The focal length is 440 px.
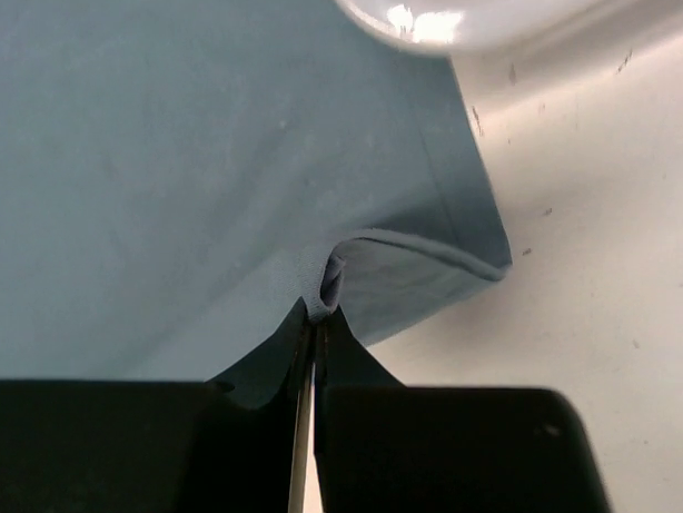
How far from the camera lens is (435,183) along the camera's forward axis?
220 mm

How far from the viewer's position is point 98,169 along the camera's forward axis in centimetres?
25.7

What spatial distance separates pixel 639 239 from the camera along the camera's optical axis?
0.208 metres

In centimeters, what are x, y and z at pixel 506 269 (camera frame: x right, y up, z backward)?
(8.5, -0.7, -22.5)

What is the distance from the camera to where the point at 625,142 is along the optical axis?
198 millimetres

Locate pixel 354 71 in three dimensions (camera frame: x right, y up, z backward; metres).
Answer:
(0.006, 0.090, -0.213)

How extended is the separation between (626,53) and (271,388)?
0.210 metres

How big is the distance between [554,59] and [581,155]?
0.045m

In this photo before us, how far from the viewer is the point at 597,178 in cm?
20.4

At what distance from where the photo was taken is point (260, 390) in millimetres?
72

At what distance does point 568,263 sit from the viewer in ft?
0.714

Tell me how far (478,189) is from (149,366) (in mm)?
238

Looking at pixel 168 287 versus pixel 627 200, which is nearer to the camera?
pixel 627 200

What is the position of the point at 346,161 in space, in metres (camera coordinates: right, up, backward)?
(0.003, 0.049, -0.226)

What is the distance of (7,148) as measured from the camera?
0.266 metres

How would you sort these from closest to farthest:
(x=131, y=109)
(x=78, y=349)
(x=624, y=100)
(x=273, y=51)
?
(x=624, y=100) < (x=273, y=51) < (x=131, y=109) < (x=78, y=349)

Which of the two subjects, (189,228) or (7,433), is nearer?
(7,433)

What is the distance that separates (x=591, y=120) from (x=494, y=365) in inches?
5.22

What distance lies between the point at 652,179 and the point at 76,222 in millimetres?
319

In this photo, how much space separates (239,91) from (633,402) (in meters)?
0.266

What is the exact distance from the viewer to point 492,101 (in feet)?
0.671

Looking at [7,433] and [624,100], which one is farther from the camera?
[624,100]

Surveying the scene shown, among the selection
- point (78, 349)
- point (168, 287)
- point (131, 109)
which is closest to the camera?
point (131, 109)
